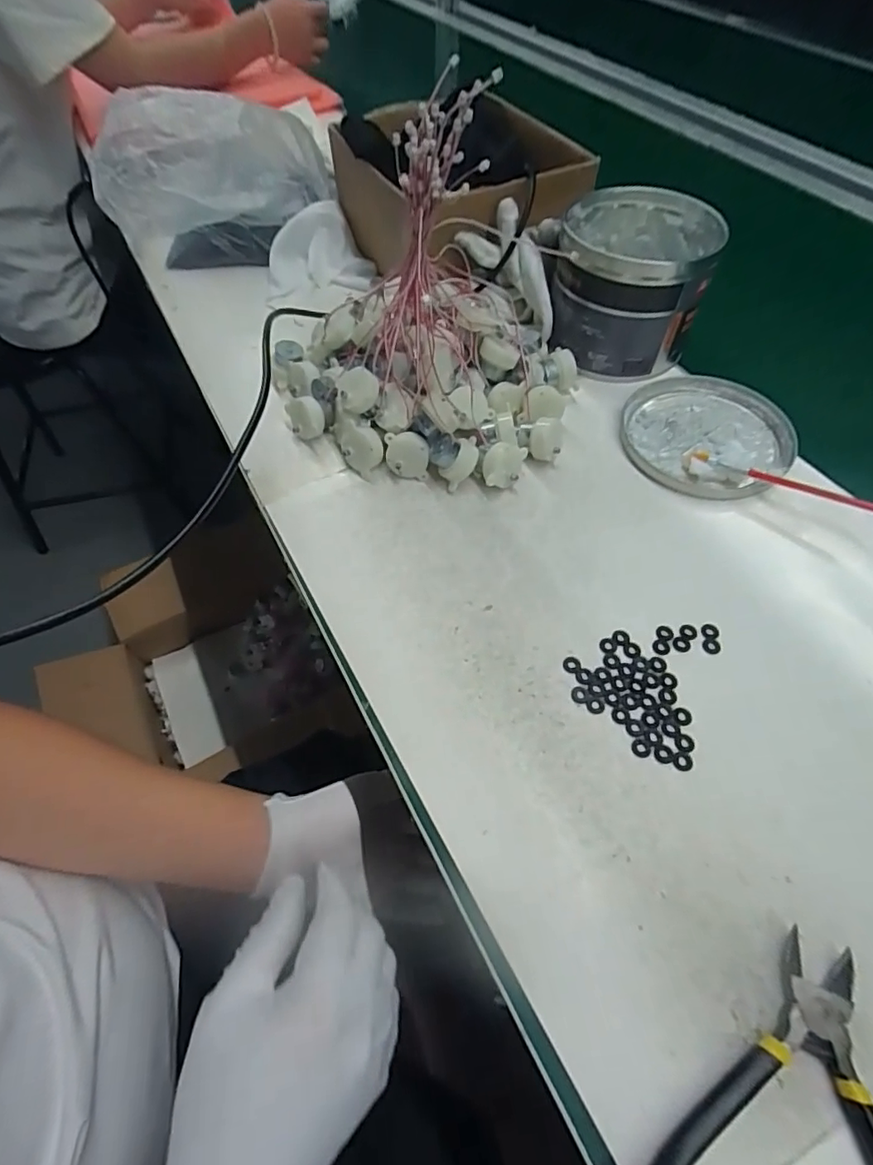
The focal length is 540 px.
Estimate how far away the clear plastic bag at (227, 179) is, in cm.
56.7
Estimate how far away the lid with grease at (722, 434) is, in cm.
43.7
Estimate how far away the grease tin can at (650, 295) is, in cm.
47.4
